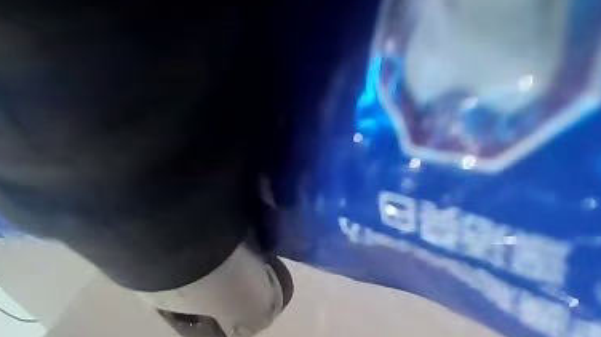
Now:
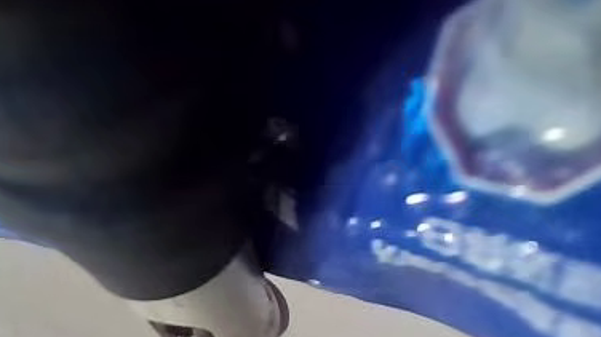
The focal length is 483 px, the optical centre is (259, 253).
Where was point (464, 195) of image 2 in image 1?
moved
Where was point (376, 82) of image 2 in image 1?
moved
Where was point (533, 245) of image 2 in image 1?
moved
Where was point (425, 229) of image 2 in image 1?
moved
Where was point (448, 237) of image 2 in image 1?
moved
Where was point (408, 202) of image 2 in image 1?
moved
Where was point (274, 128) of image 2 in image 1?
moved
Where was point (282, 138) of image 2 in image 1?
moved
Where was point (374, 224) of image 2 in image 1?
moved
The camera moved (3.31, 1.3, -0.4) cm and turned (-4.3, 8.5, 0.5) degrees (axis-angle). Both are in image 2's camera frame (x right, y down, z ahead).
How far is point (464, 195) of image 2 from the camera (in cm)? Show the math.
Same point in image 1: it moved, so can't triangulate
Depth ≈ 7.0 cm
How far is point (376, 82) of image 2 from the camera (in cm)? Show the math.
Same point in image 1: it moved, so can't triangulate
Depth ≈ 7.8 cm
